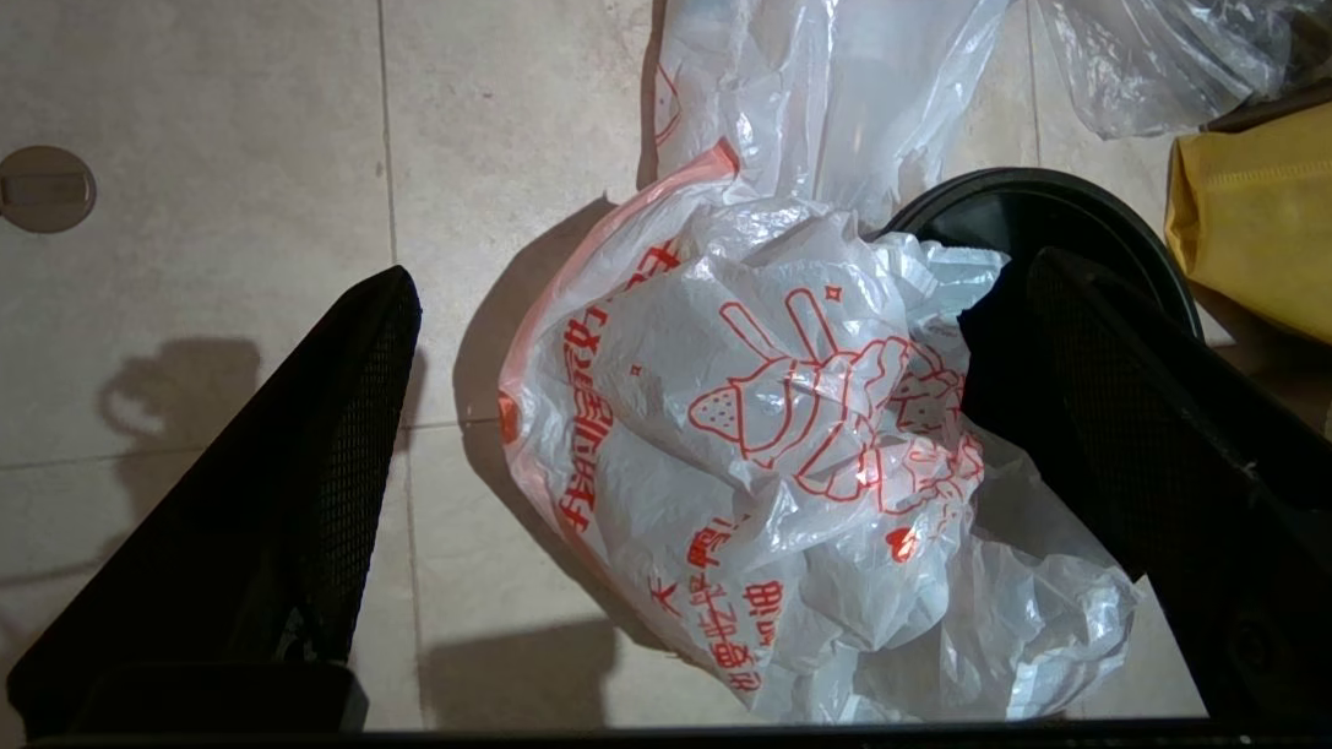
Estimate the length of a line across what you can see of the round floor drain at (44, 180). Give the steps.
Actual size ≈ 5.9 cm
Opposite edges: (36, 232), (51, 145)
Apparent size = √((51 - 36)² + (232 - 145)²) = 88 px
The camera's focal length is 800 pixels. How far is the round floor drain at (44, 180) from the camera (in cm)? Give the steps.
Depth = focal length × actual size / apparent size = 800 × 5.9 / 88 = 53.6 cm
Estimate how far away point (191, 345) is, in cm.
55.2
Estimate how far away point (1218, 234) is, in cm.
77.6
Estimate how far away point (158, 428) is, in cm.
54.3
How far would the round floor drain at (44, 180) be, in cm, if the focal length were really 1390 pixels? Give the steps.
Depth = focal length × actual size / apparent size = 1390 × 5.9 / 88 = 93.2 cm
